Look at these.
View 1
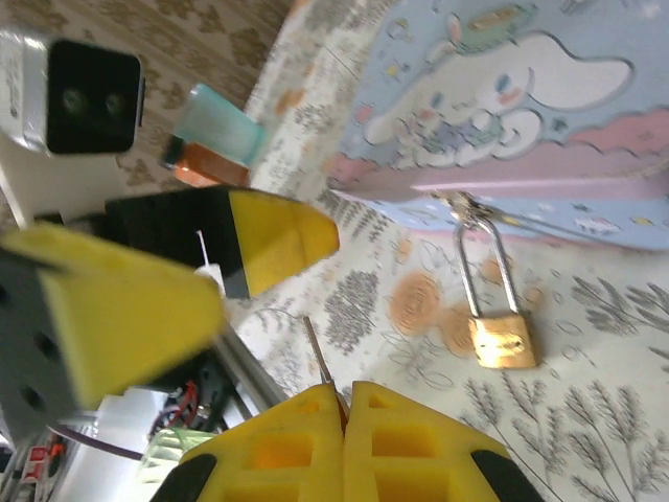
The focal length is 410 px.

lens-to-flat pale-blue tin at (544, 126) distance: 144 millimetres.
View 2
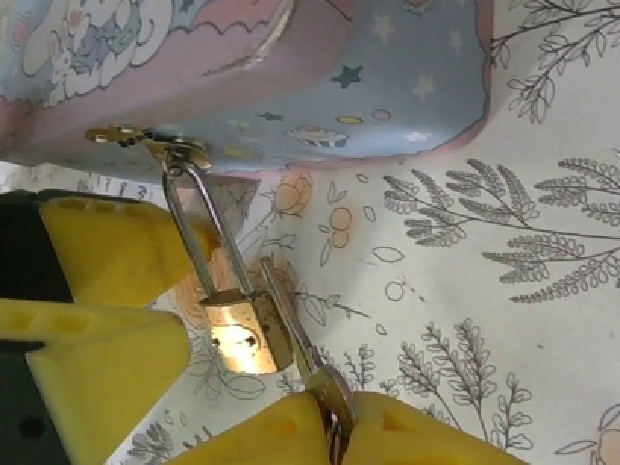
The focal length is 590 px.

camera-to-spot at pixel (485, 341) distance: 148 millimetres.
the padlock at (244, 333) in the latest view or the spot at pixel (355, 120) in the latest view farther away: The padlock at (244, 333) in the latest view.
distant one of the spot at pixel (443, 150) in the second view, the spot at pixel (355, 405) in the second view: The spot at pixel (443, 150) in the second view.
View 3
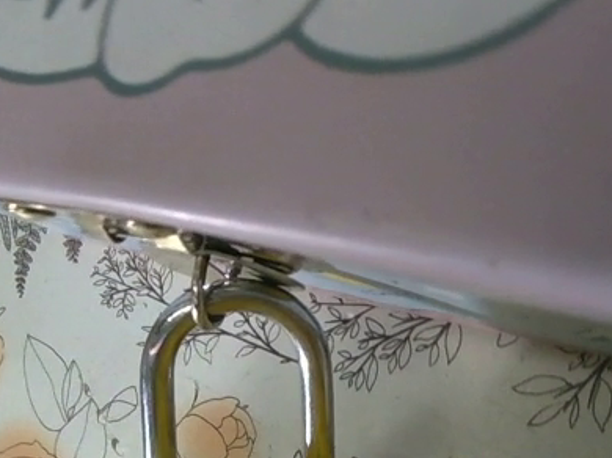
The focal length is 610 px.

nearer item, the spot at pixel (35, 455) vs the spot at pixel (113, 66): The spot at pixel (113, 66).
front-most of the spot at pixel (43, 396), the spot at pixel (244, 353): The spot at pixel (244, 353).
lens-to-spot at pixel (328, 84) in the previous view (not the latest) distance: 126 millimetres.
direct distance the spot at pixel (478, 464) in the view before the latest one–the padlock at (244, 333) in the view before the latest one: 124 millimetres.
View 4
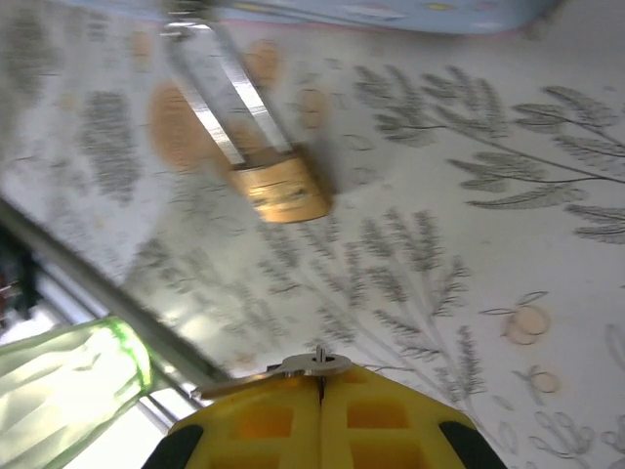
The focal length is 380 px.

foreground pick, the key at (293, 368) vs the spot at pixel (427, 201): The key at (293, 368).
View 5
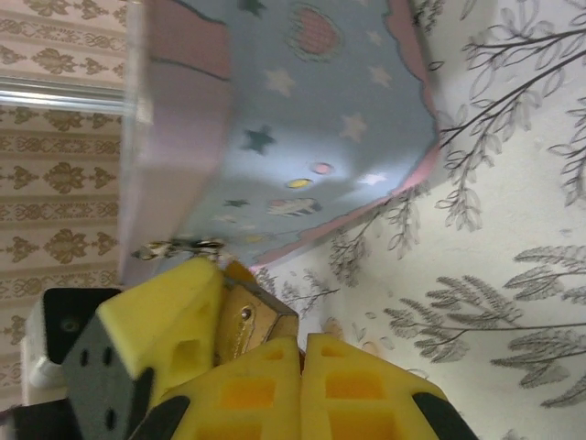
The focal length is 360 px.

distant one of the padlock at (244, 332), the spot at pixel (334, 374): The padlock at (244, 332).
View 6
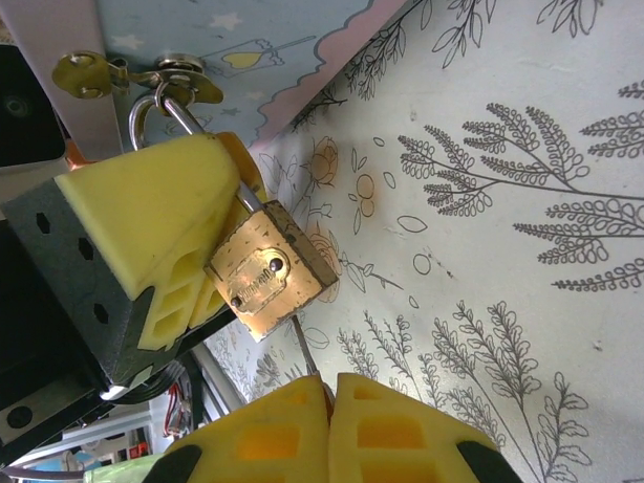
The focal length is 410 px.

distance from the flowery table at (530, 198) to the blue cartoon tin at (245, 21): 72 millimetres.
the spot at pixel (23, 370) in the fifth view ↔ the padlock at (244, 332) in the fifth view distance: 127 millimetres.
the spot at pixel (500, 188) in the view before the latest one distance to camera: 92 millimetres.
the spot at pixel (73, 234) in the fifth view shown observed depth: 686 millimetres.
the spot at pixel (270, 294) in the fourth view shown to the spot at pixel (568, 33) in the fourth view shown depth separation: 78 millimetres.
